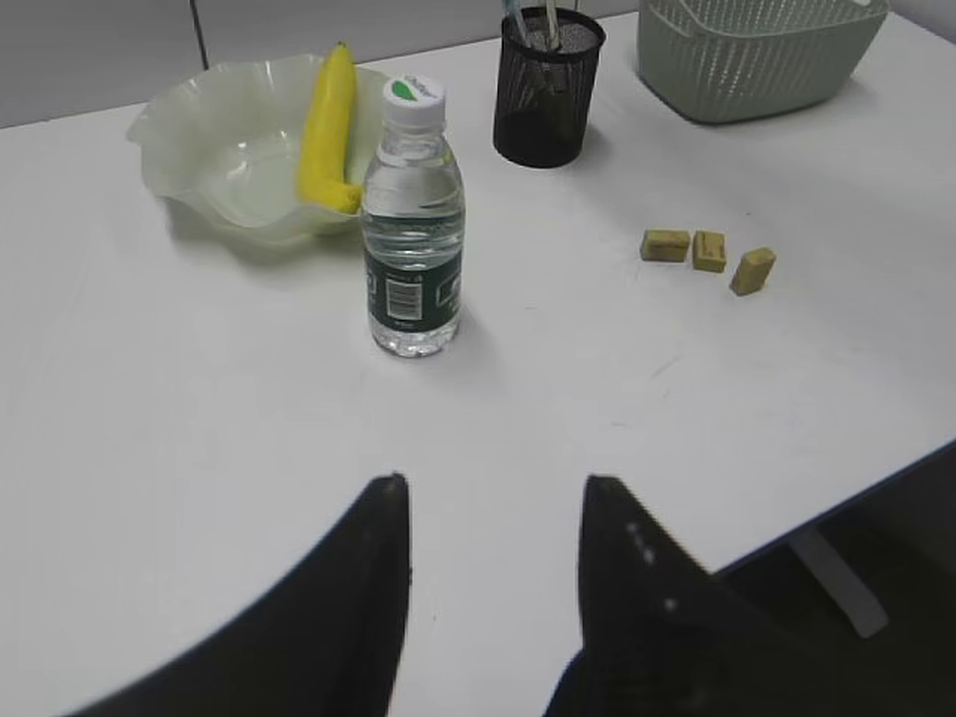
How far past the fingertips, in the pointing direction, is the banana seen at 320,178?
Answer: about 43.0 centimeters
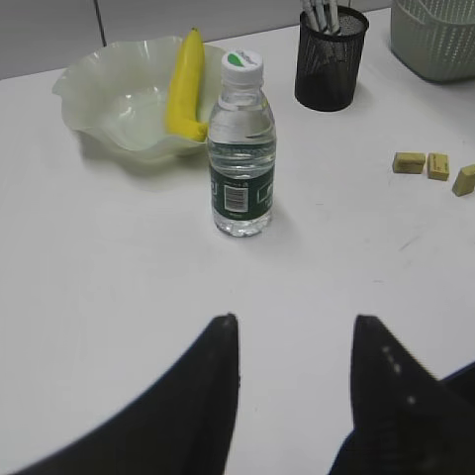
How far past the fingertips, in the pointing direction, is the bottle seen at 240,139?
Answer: about 28.3 centimeters
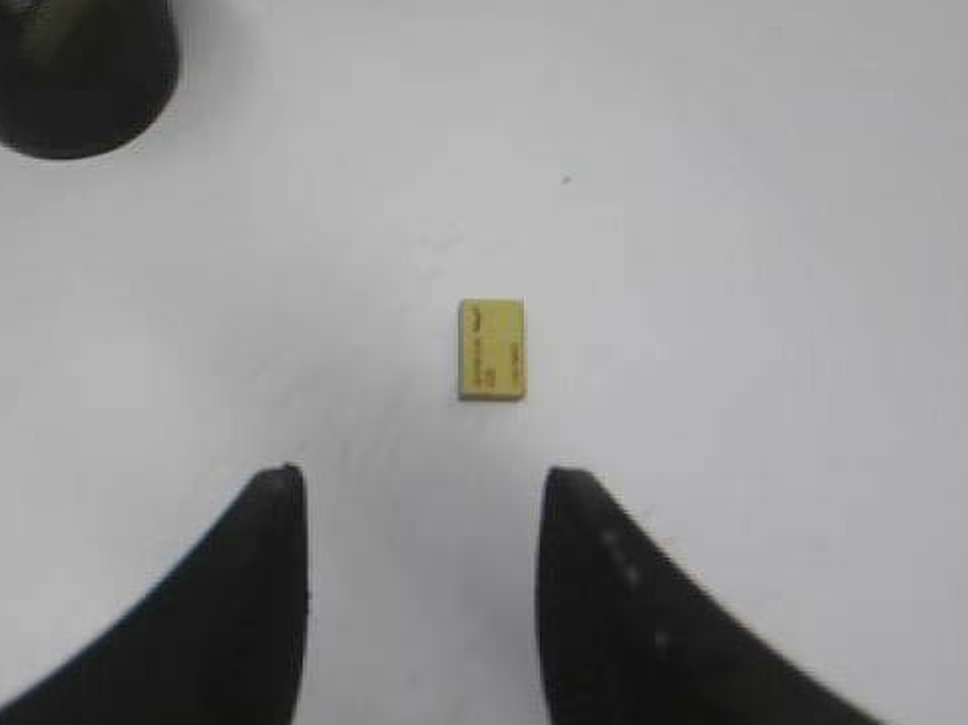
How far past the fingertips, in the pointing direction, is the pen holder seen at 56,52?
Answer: about 20.5 centimeters
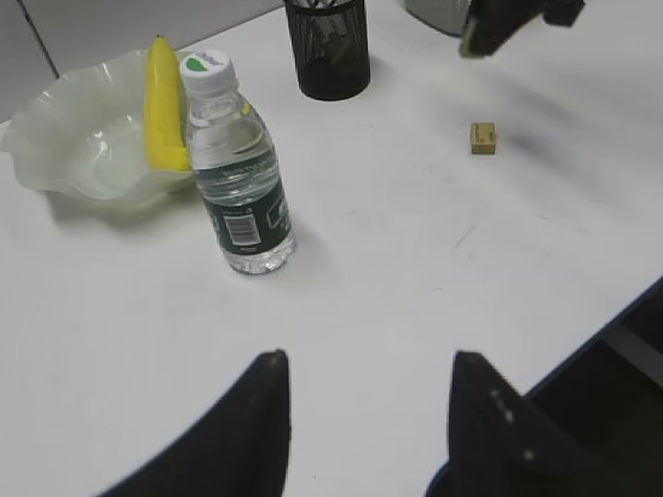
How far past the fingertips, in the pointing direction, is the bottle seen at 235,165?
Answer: about 27.9 centimeters
